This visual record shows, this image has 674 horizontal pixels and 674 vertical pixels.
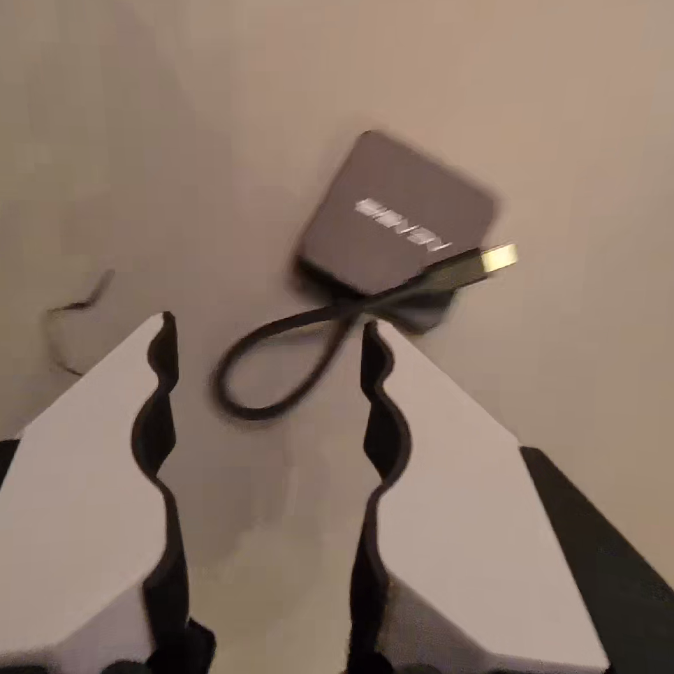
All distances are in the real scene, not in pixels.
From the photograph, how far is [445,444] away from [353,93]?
0.612 feet

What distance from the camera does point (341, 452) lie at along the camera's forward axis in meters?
0.209

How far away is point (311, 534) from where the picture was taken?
0.201 meters

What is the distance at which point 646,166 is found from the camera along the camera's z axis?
0.832 feet

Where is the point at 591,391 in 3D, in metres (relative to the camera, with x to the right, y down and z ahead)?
(0.096, 0.023, 0.230)

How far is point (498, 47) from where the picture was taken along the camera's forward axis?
0.255 meters

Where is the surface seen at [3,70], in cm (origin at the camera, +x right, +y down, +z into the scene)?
(-13.4, -10.5, 21.9)

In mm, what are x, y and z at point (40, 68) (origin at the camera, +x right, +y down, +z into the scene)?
(-120, -106, 221)

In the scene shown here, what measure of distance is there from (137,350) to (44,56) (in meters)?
0.178

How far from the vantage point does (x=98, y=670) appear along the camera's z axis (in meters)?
0.060

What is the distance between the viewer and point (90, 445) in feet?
0.281

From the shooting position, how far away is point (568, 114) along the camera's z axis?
253mm

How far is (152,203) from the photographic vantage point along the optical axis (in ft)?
0.712

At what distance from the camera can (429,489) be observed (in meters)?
0.084

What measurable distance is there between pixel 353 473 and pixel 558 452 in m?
0.079
